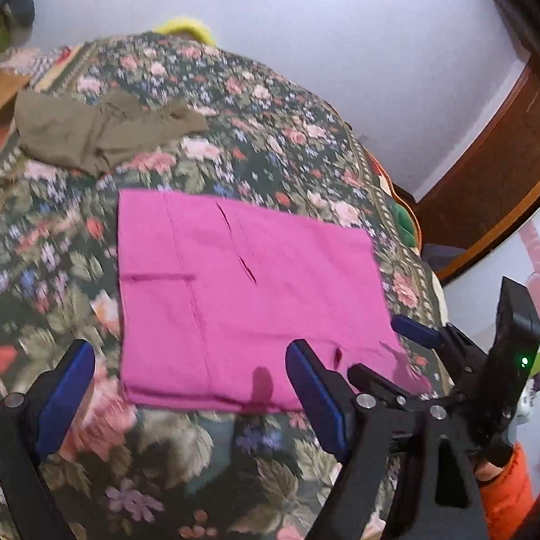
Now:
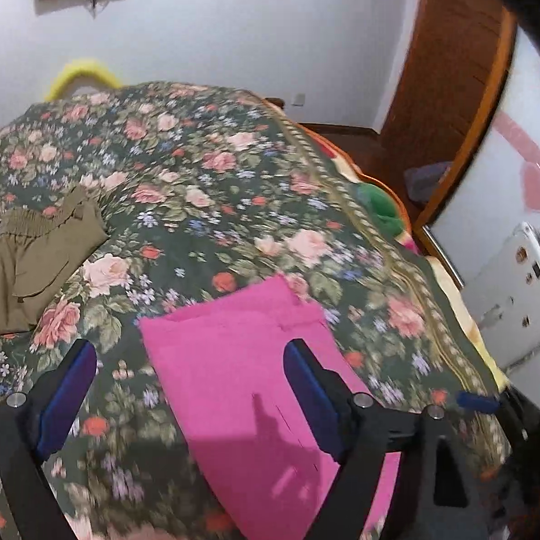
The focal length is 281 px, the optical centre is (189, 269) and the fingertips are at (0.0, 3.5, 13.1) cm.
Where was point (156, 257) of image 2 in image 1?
[241, 159]
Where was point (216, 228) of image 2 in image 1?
[284, 168]
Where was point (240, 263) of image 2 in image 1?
[296, 195]
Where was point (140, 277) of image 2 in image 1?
[227, 163]
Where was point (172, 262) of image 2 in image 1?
[251, 168]
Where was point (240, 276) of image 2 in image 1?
[294, 203]
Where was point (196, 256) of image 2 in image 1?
[268, 174]
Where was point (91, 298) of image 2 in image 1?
[186, 157]
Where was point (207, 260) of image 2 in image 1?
[274, 181]
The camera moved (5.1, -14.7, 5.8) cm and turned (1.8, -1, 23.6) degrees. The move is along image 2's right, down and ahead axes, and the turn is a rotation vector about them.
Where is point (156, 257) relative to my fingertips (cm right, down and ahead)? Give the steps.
In image 1: (241, 159)
Lens distortion: too large to triangulate
Estimated depth ≈ 31.5 cm
Right of the camera = (x - centre x) · depth / focal length = (156 - 189) · 31.5 / 281 = -3.7 cm
Down from the camera = (y - centre y) · depth / focal length = (257 - 269) · 31.5 / 281 = -1.3 cm
Offset = (right, down, depth) - fingertips = (-3.7, -1.3, 31.5) - (0.0, 3.5, 13.1) = (-3.7, -4.8, 18.4) cm
Would closing now pinch that exact spot? no
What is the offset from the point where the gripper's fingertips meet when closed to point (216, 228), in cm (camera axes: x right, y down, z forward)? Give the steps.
In image 1: (284, 168)
Lens distortion: too large to triangulate
Estimated depth ≈ 36.2 cm
Right of the camera = (x - centre x) · depth / focal length = (216 - 189) · 36.2 / 281 = 3.5 cm
Down from the camera = (y - centre y) · depth / focal length = (228 - 269) · 36.2 / 281 = -5.3 cm
Offset = (right, down, depth) - fingertips = (3.5, -5.3, 36.2) - (0.0, 3.5, 13.1) = (3.5, -8.8, 23.1) cm
Would closing now pinch that exact spot? no
